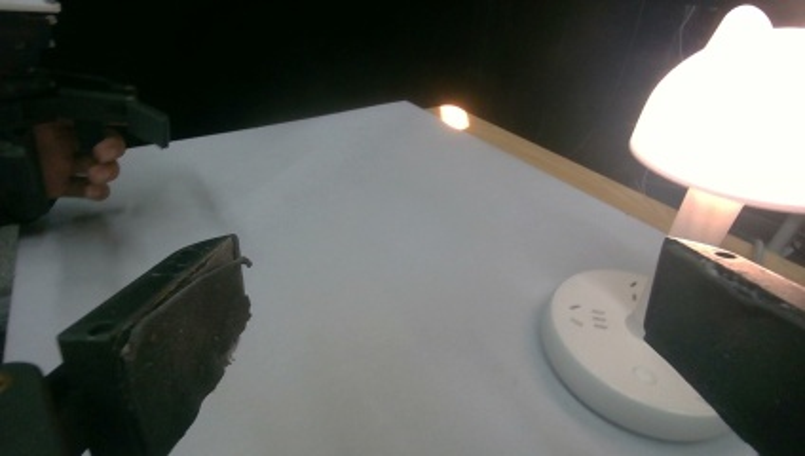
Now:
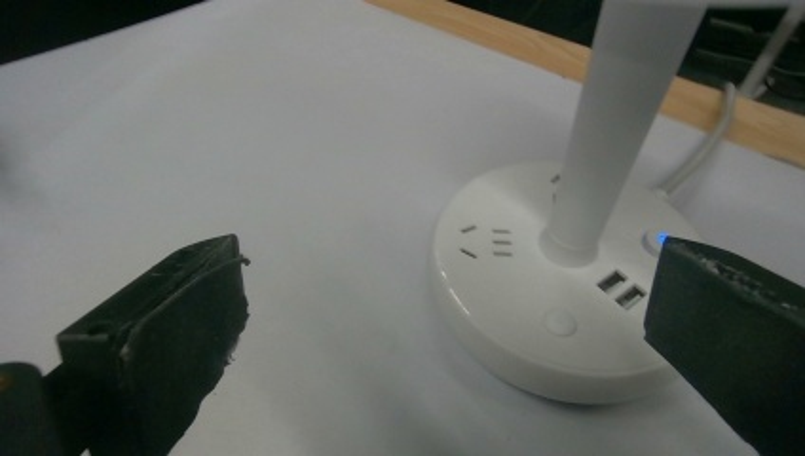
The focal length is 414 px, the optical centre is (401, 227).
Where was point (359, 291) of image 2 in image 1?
[487, 341]
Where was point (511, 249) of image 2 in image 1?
[606, 324]
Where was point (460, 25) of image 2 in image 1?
[539, 161]
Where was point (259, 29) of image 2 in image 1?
[386, 141]
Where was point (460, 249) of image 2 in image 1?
[570, 319]
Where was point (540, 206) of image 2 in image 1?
[624, 300]
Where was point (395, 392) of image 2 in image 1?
[521, 412]
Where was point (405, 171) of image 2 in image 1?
[511, 263]
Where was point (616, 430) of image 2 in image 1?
out of view
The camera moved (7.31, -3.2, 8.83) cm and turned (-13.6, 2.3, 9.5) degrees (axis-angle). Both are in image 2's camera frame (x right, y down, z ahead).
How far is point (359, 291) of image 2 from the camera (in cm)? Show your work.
Same point in image 1: (487, 341)
Lens distortion: small
Without the rotation = (487, 341) rotated by (13.6, -2.3, -9.5) degrees = (476, 226)
Shift in x = 476 - 359 = 117 px
Pixels from centre = 476 - 401 = 75 px
Depth = (focal length * move right - pixels from centre * move ahead) / shift = (414 * 7.31 - 75 * 8.83) / 117 = (3026.34 - 662.25) / 117 = 2364.09 / 117 = 20.2 cm
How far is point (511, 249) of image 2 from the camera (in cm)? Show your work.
Same point in image 1: (606, 324)
Lens distortion: small
Without the rotation = (606, 324) rotated by (13.6, -2.3, -9.5) degrees = (587, 191)
Shift in x = 587 - 511 = 76 px
Pixels from centre = 587 - 401 = 186 px
Depth = (focal length * move right - pixels from centre * move ahead) / shift = (414 * 7.31 - 186 * 8.83) / 76 = (3026.34 - 1642.38) / 76 = 1383.96 / 76 = 18.2 cm
